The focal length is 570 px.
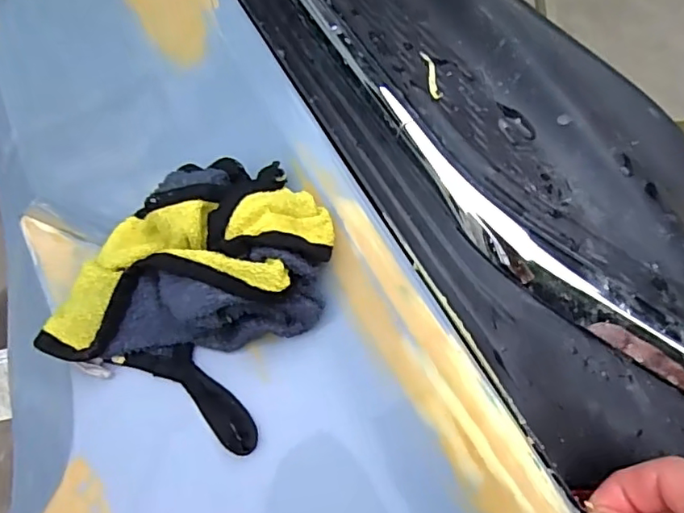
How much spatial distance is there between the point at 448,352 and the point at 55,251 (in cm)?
19.9

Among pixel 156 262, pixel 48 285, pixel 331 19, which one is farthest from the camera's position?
pixel 331 19

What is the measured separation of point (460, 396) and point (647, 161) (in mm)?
171

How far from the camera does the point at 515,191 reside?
0.276 meters

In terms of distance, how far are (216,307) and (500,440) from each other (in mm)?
134

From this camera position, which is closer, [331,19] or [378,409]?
[378,409]

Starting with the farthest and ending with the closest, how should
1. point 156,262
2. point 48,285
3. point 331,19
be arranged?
point 331,19, point 48,285, point 156,262

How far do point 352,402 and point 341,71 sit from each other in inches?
6.76

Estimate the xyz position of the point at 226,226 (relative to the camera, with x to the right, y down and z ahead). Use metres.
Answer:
(-0.050, -0.013, 0.246)

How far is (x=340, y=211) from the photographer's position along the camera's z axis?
0.895 feet

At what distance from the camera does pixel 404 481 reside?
0.820 feet

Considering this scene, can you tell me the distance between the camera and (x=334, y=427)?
0.846 ft

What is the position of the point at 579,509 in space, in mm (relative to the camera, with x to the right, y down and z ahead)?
(101, 108, 242)

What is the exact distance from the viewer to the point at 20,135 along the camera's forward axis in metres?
0.374

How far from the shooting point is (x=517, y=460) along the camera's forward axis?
24.1 cm

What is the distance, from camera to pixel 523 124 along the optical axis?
1.000 feet

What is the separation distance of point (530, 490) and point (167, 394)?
0.166m

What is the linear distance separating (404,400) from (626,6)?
2.110 metres

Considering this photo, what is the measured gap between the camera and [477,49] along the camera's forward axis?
320 mm

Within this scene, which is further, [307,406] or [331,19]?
[331,19]

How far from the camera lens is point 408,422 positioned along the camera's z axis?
25.2 centimetres

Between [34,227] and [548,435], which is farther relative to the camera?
[34,227]

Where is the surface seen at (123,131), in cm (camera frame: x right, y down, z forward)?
(-13.0, -7.5, 33.8)
